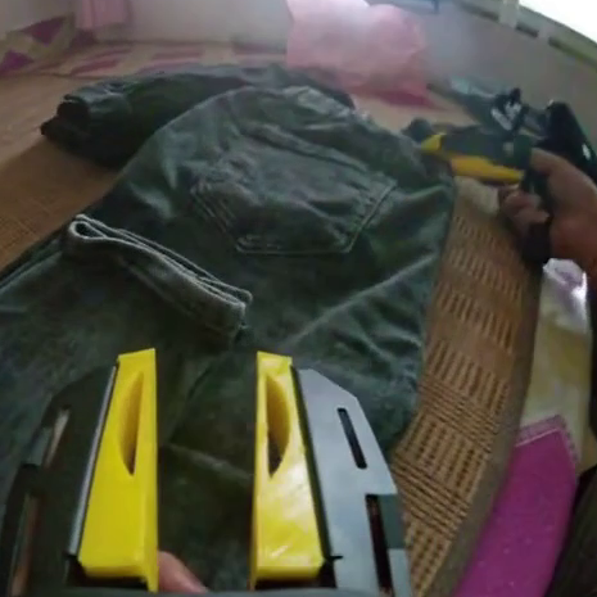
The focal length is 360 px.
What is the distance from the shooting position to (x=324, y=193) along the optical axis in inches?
17.10

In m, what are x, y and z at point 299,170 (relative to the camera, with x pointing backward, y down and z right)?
(-0.468, -0.167, 0.006)

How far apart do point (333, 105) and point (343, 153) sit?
14.7cm

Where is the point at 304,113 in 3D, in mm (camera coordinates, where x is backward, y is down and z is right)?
(-566, -301, 22)

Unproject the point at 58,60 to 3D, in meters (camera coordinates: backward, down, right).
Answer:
(-1.528, -1.416, -1.237)

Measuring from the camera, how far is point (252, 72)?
640 millimetres

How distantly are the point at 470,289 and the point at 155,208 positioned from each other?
365 millimetres

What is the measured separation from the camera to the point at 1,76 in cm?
142.7

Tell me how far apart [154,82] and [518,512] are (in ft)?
2.50

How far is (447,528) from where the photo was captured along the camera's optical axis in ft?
0.73

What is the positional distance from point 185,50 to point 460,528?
193.3 cm

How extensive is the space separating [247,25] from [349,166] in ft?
5.49

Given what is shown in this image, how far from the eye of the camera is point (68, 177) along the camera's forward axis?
1.576 feet

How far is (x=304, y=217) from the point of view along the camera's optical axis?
388mm

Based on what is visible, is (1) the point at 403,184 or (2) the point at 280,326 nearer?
(2) the point at 280,326

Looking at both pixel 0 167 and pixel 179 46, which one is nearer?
pixel 0 167

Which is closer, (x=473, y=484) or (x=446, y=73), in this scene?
(x=473, y=484)

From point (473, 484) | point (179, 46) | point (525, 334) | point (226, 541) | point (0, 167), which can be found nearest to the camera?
point (226, 541)

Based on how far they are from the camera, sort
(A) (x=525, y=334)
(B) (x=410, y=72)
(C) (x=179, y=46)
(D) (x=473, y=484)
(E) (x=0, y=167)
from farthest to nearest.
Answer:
(C) (x=179, y=46), (B) (x=410, y=72), (E) (x=0, y=167), (A) (x=525, y=334), (D) (x=473, y=484)

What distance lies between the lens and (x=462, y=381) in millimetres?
314

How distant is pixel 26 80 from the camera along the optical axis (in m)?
1.20

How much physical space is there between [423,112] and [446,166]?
512 mm

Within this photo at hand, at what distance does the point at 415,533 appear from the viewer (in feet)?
0.70
